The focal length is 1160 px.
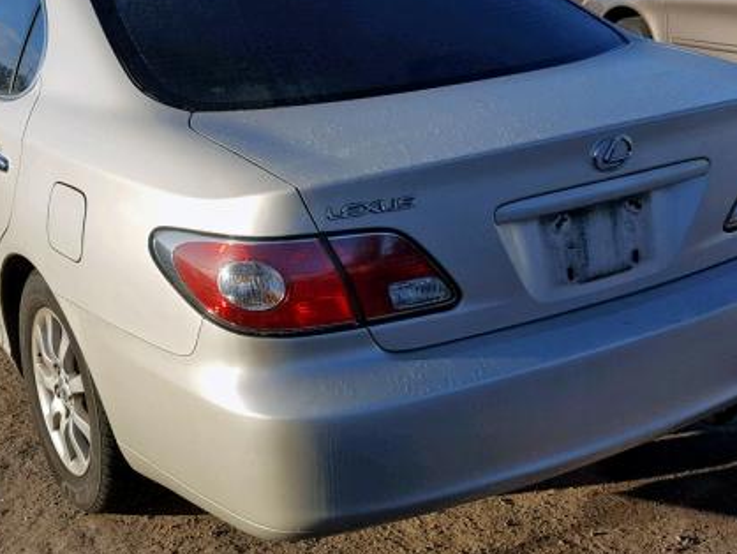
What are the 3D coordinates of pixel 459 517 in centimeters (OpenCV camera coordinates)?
(25, 67, 329)

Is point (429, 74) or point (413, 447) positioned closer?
point (413, 447)

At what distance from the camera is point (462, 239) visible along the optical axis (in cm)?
253

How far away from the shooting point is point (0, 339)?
12.1 feet

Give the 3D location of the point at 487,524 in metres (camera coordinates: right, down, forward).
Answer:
(0.33, 0.68, 3.25)

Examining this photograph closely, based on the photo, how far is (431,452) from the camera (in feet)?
8.27

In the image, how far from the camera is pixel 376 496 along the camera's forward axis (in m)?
2.52

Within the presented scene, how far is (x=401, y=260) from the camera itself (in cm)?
249

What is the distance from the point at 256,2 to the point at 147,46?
1.27 ft

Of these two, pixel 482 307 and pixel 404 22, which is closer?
pixel 482 307

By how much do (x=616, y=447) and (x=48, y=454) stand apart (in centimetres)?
171

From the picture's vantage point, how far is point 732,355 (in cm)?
293

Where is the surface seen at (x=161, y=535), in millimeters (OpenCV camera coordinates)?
(-575, 715, 3245)

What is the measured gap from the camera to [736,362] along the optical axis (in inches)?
116

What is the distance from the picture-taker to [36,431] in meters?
3.68

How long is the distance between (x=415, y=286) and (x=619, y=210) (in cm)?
56

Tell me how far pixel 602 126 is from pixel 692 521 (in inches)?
46.9

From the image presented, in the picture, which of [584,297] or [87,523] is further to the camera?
[87,523]

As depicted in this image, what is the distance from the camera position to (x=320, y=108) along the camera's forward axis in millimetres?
2904

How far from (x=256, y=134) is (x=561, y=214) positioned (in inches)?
29.0

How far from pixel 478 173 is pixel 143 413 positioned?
0.97 m
